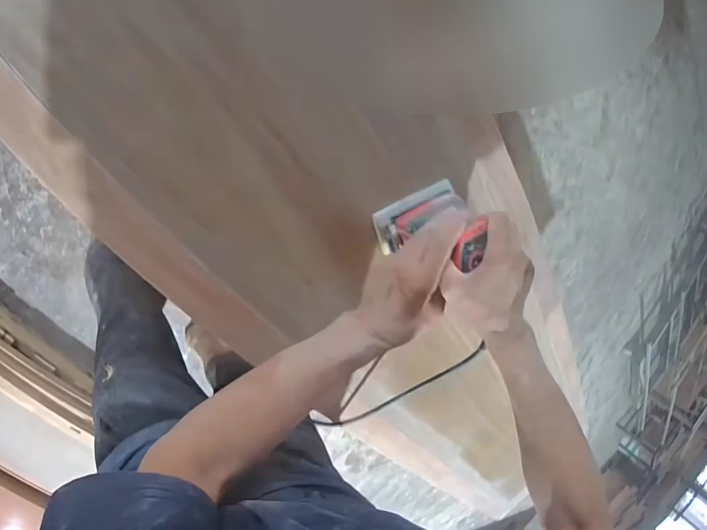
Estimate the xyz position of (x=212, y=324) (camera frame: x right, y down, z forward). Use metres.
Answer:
(-0.158, 0.067, 0.448)

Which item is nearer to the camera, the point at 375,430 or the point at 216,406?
the point at 216,406

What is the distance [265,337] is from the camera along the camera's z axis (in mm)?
484

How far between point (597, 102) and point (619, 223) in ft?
2.56

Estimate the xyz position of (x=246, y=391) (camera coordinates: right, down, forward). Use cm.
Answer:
(-9.3, 11.0, 34.3)

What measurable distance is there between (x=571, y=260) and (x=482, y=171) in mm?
1701

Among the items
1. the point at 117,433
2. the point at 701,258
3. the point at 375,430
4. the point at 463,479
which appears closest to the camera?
the point at 117,433

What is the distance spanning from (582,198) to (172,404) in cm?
195.4

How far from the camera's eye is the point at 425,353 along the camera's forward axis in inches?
25.41

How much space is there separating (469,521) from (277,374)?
3120 mm

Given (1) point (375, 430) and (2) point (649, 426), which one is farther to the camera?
(2) point (649, 426)

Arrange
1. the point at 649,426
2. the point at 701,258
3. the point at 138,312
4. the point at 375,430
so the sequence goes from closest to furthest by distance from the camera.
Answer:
1. the point at 138,312
2. the point at 375,430
3. the point at 701,258
4. the point at 649,426

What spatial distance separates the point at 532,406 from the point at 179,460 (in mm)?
330

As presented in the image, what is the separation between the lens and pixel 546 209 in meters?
1.71

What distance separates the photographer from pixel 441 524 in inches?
92.93

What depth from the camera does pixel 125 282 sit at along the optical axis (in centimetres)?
59.5

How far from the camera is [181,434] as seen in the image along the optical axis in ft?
0.96

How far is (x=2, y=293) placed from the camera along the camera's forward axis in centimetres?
87.9

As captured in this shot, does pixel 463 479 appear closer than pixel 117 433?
No

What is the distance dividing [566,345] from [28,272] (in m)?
1.38

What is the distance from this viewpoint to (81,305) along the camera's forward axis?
3.220ft

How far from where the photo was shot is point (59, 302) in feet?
3.13

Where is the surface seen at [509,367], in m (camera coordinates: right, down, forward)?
(0.159, 0.103, 0.393)
